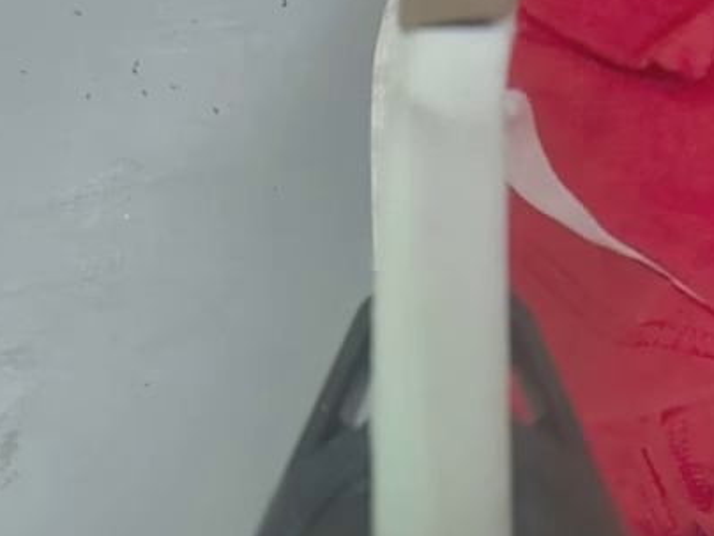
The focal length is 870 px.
Depth reading at the point at (x=608, y=259)? (Unit: centimetres) Tell me briefly. -> Approximately 19.4 cm.
Depth reading at the point at (x=677, y=482)? (Unit: centimetres) Tell me briefly. -> Approximately 22.8 cm.
Depth reading at the point at (x=87, y=114)? (Unit: centimetres) Tell me briefly. -> Approximately 24.7 cm.
Depth reading at the point at (x=76, y=490)? (Unit: centimetres) Tell me briefly. -> Approximately 26.3 cm.
